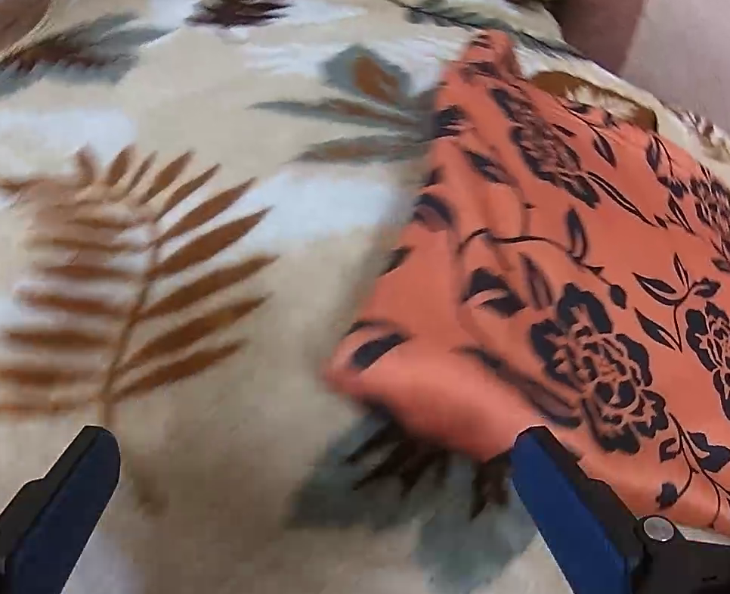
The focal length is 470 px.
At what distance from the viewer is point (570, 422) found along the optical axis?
144 millimetres

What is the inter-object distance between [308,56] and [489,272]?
0.203 m

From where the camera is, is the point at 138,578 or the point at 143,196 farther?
the point at 143,196

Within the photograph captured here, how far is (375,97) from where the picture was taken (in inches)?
10.42

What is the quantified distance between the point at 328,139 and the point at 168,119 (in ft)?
0.290

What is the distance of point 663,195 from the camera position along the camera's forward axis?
0.258 m

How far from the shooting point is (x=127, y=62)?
25.7cm

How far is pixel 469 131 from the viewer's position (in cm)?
19.9

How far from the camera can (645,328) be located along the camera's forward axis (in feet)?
0.607

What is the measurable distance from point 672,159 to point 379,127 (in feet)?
0.721

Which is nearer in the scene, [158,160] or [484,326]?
[484,326]

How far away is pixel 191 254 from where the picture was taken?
0.574ft

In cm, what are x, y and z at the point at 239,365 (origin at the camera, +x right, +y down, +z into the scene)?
(-4.1, 2.3, 15.0)

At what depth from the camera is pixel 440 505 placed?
5.60 inches

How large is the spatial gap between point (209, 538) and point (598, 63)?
57.4cm

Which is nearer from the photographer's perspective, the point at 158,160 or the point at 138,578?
the point at 138,578

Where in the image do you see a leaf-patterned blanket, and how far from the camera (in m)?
(103, 231), 0.174 m

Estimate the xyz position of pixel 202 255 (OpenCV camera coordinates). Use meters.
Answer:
(-0.064, -0.017, 0.176)
